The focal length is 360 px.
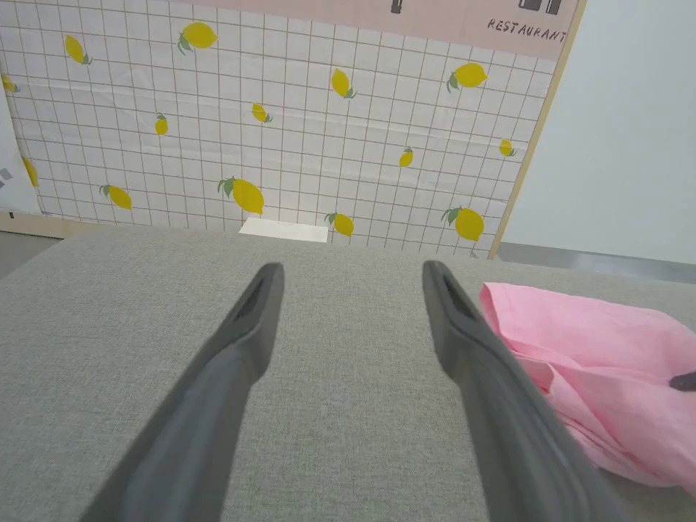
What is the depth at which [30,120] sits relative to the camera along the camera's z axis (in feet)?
2.637

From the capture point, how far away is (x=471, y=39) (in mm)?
735

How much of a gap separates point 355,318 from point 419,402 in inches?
3.67

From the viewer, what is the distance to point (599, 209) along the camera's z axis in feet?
3.592

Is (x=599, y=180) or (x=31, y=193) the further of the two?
(x=599, y=180)

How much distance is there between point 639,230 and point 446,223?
689 mm

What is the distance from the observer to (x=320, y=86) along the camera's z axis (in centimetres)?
77.8

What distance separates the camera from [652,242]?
45.47 inches

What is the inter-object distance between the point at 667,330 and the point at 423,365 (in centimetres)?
17.8

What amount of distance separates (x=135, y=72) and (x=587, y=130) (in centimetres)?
115.5

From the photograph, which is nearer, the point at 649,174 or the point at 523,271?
the point at 523,271

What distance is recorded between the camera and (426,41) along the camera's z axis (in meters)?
0.736

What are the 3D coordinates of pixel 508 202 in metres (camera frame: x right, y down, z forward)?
(0.409, -0.151, 0.920)

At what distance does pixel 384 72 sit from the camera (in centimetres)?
76.7

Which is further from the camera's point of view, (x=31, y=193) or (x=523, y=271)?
(x=31, y=193)

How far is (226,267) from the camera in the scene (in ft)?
1.202

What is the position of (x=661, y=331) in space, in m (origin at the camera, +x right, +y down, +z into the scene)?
(0.227, 0.051, 0.259)

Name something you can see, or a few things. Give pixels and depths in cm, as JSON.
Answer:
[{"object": "lemon-patterned wall panel", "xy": [238, 109], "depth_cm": 80.1}, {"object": "garment", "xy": [601, 348], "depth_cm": 25.3}]
